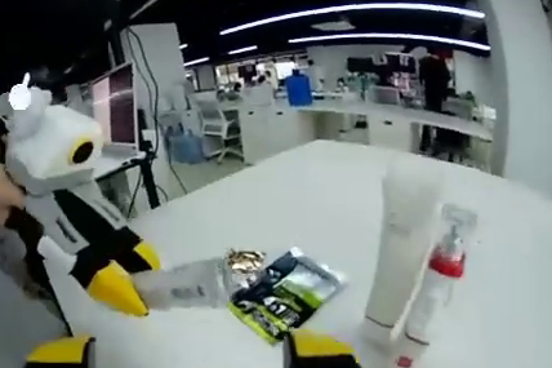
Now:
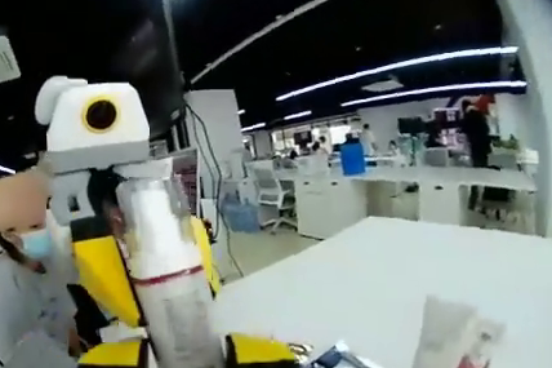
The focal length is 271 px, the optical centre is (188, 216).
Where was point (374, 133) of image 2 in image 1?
[322, 70]
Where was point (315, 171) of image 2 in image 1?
[260, 101]
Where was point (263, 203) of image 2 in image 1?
[207, 134]
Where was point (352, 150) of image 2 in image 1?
[299, 83]
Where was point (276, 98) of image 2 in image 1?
[220, 32]
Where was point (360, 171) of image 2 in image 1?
[307, 102]
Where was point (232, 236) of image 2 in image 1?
[176, 164]
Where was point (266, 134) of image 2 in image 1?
[209, 69]
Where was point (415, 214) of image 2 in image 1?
[365, 143]
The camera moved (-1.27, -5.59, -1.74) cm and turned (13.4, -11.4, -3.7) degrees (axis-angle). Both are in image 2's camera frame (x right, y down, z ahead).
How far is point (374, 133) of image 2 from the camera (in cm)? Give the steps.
Same point in image 1: (322, 70)
Lens distortion: too large to triangulate
Estimated depth: about 451.3 cm
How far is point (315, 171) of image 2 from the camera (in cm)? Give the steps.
Same point in image 1: (260, 101)
Lens distortion: too large to triangulate
Estimated depth: about 289.6 cm
